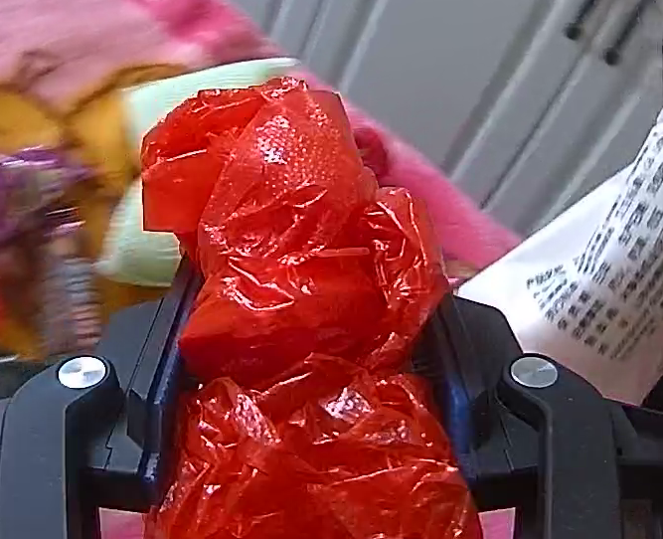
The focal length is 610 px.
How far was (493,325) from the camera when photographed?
99mm

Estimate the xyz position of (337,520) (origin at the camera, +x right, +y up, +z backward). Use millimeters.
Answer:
(1, -32, -74)

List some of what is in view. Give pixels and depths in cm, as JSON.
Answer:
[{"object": "crumpled red cellophane bag", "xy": [309, 376], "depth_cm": 8.5}, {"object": "pale green packet", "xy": [138, 247], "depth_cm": 24.7}, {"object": "purple crinkled wrapper", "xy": [13, 219], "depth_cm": 24.0}]

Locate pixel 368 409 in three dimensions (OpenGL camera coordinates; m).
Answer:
(0.005, -0.020, -0.084)

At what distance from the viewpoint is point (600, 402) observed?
7.8cm

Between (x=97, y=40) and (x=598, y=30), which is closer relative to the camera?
(x=97, y=40)

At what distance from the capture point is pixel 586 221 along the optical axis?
14.7 centimetres

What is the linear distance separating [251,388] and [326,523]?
23mm

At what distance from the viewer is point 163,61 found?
358mm

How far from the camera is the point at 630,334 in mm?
141

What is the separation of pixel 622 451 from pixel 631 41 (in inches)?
30.68

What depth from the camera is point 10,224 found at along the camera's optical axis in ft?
0.783

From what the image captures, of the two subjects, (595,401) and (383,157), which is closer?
(595,401)

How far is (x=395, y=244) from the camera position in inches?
3.89

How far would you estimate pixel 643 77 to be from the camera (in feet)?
2.343

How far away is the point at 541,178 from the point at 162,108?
72.1 cm

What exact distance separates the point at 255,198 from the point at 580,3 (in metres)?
0.771

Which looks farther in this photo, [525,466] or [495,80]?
[495,80]
